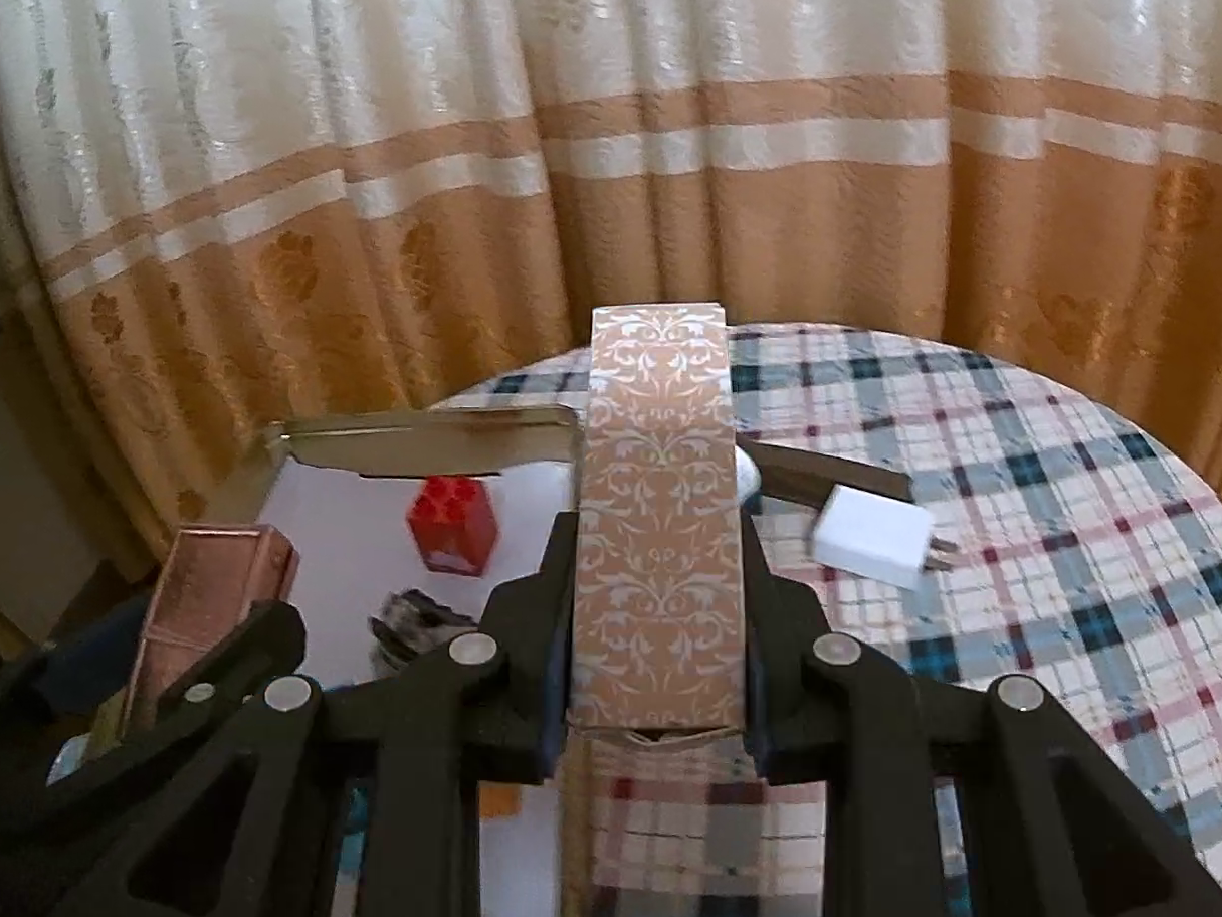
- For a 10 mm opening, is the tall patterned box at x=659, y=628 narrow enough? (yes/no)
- no
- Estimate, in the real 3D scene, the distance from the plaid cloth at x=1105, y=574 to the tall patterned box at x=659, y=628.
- Approximately 267 mm.
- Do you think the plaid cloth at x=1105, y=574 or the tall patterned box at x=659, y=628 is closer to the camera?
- the tall patterned box
